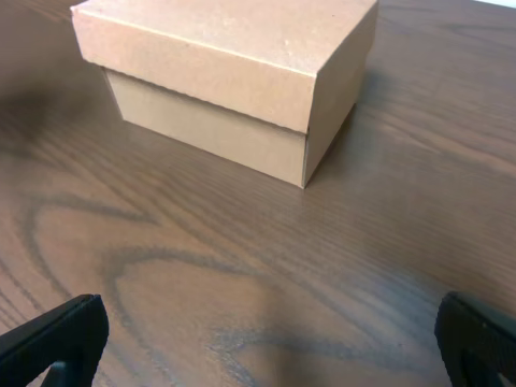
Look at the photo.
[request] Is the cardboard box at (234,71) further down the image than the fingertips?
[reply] no
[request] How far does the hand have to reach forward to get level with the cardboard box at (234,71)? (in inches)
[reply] ~6.3 inches
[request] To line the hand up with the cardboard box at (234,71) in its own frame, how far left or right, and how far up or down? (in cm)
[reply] left: 2.2 centimeters and up: 4.9 centimeters
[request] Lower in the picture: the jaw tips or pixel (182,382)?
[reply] pixel (182,382)
